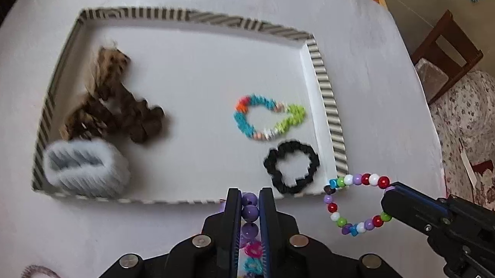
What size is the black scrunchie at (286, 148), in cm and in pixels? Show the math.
Actual size ~ 5.7 cm
Opposite edges: (279, 144), (305, 186)
Apparent size = sqrt((305 - 279)**2 + (186 - 144)**2) = 49 px
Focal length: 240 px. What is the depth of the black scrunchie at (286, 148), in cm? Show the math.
Depth = focal length * actual size / apparent size = 240 * 5.7 / 49 = 27.9 cm
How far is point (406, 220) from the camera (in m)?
0.12
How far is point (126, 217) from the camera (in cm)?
19.6
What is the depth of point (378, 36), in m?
0.42
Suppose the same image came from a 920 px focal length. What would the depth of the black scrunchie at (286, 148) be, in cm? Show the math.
Depth = focal length * actual size / apparent size = 920 * 5.7 / 49 = 107.0 cm
